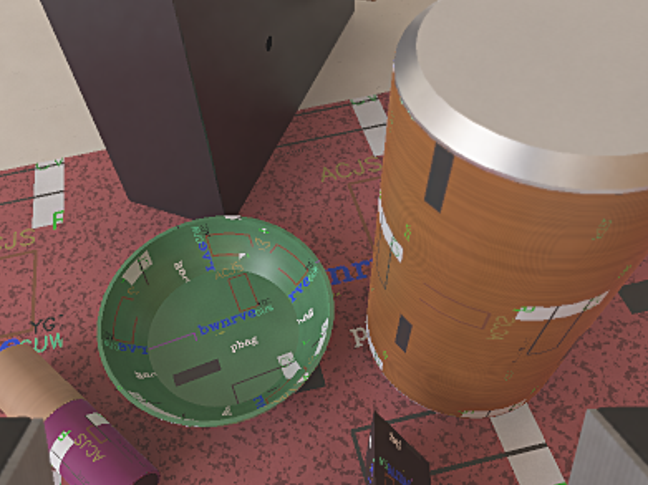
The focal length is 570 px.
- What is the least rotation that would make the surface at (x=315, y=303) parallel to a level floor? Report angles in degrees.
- 57 degrees
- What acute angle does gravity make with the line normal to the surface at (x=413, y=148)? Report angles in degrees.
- 90 degrees
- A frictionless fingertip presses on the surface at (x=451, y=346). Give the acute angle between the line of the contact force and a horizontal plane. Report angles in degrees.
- 0 degrees
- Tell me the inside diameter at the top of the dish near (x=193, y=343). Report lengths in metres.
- 0.080 m
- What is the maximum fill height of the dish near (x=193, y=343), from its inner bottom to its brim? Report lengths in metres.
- 0.019 m
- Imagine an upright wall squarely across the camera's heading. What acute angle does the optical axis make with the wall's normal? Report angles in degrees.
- 54 degrees
